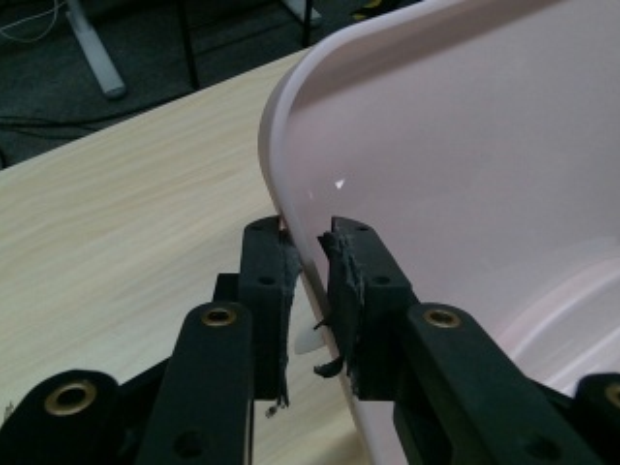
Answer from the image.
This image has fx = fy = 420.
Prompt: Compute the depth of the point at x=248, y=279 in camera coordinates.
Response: approximately 79 millimeters

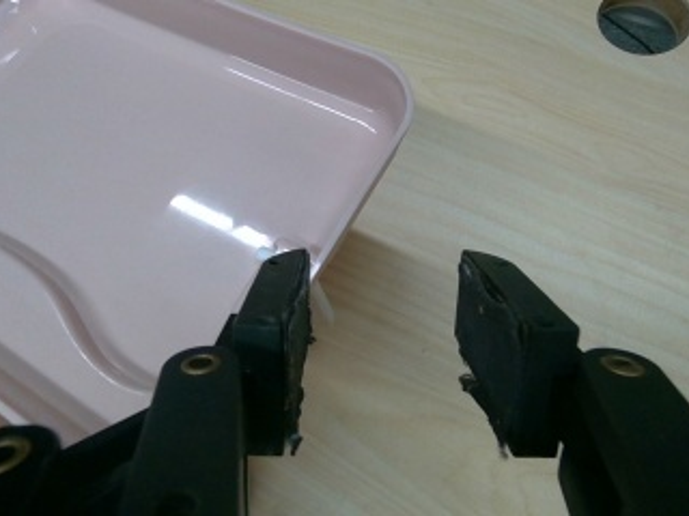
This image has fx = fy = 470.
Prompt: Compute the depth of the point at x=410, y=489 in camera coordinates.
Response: approximately 219 millimeters

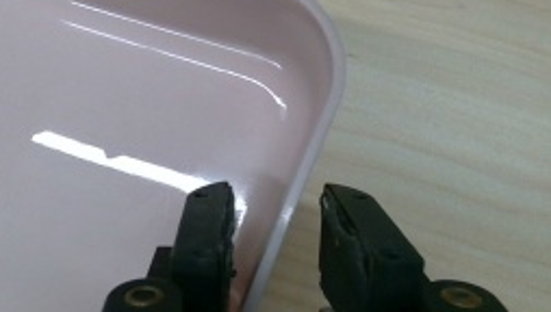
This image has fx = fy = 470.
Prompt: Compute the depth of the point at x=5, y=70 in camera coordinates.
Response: approximately 201 millimeters

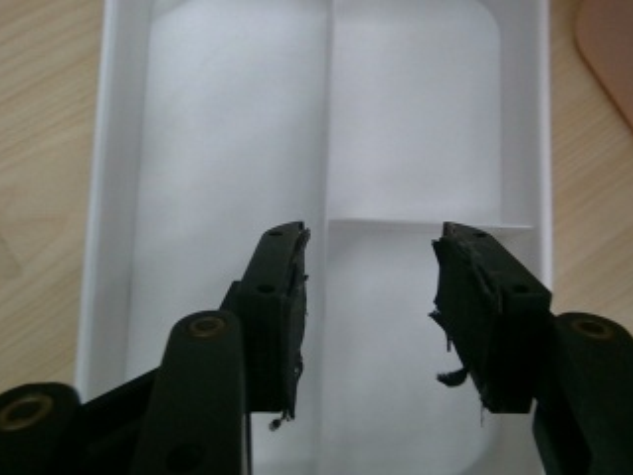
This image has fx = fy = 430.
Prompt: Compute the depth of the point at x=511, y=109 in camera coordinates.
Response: approximately 172 millimeters

